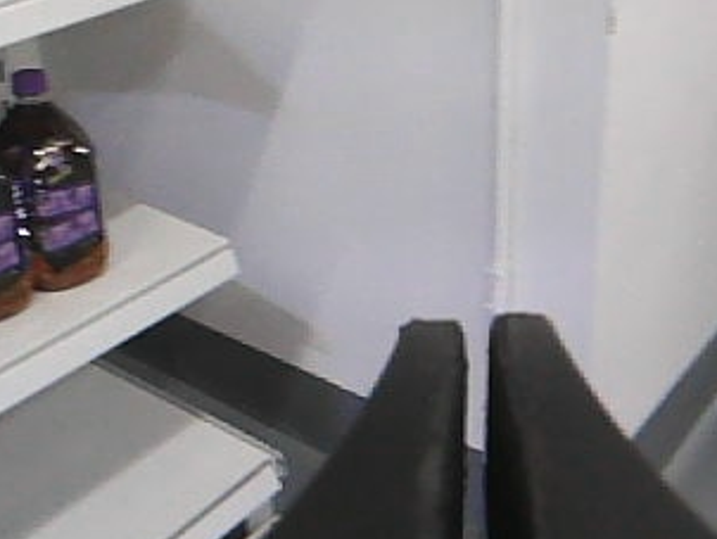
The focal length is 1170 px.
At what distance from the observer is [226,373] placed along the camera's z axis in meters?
1.622

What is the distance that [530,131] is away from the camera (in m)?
1.152

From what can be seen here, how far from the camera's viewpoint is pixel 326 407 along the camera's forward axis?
4.937 feet

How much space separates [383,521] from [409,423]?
14 millimetres

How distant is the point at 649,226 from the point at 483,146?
22.1 cm

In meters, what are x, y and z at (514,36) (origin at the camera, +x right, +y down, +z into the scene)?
(0.153, -0.227, 1.122)

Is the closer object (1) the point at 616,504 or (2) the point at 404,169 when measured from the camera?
(1) the point at 616,504

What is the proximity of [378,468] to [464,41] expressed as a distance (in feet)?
3.615

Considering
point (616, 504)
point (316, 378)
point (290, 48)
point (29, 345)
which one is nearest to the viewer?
point (616, 504)

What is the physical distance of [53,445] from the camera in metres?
1.310

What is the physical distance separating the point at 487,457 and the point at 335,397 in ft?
4.546

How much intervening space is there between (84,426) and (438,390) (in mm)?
1280

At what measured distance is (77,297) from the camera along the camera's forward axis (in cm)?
110.5

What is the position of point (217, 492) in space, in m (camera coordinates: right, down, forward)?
(-0.133, 0.214, 1.191)

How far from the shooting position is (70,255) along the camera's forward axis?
1101 mm

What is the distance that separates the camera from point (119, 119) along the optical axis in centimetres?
156.3

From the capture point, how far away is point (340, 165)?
1.336 meters

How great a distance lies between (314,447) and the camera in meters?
1.555

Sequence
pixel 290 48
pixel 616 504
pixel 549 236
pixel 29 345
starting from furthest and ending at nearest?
pixel 290 48, pixel 549 236, pixel 29 345, pixel 616 504

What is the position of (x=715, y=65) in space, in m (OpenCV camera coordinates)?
(0.417, -0.235, 1.312)

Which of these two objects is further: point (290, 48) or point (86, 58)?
point (86, 58)

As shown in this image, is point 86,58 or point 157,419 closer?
point 157,419

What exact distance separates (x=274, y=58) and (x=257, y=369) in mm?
440
